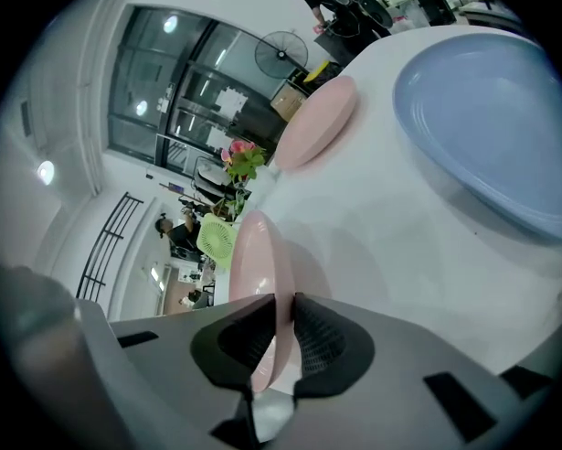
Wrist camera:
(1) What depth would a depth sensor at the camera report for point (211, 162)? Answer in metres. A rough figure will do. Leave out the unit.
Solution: 3.1
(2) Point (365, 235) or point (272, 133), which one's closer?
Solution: point (365, 235)
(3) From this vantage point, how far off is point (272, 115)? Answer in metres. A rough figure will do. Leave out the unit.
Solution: 2.6
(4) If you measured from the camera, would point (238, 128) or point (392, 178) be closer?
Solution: point (392, 178)
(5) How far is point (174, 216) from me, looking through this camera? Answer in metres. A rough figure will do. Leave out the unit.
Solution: 4.3
